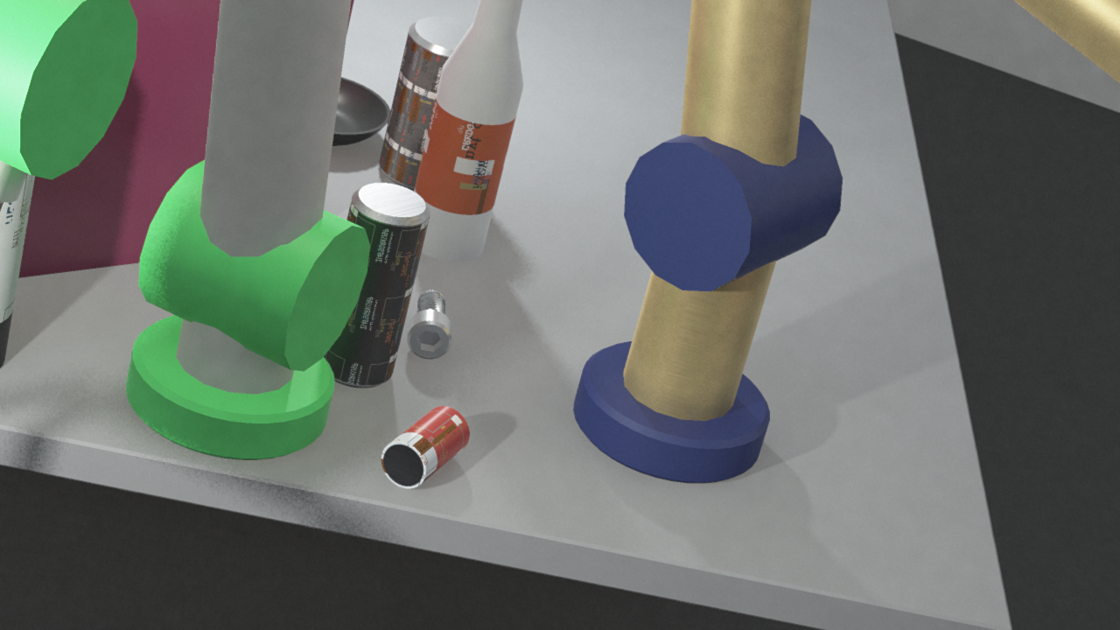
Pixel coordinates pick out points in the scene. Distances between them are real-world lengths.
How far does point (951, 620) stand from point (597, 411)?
274 millimetres

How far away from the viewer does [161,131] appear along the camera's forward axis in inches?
81.32

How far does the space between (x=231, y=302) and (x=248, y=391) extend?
7.6 cm

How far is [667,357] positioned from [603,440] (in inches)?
2.85

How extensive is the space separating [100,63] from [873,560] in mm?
714

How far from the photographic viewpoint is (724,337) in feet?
6.576

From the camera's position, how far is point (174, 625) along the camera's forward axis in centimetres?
327.0

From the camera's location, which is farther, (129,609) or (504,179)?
(129,609)

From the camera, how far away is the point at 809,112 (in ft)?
8.528

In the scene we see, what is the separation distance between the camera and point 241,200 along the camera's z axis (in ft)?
6.084

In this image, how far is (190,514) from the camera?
3457mm

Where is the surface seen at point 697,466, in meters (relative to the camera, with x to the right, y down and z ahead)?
(0.092, 0.102, 2.021)

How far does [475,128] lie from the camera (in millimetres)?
2168

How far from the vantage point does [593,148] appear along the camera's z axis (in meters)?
2.442

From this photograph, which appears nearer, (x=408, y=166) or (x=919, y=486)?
(x=919, y=486)

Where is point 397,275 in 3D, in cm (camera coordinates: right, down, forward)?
(-10.7, -2.6, 199.6)

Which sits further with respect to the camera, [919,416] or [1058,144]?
[1058,144]
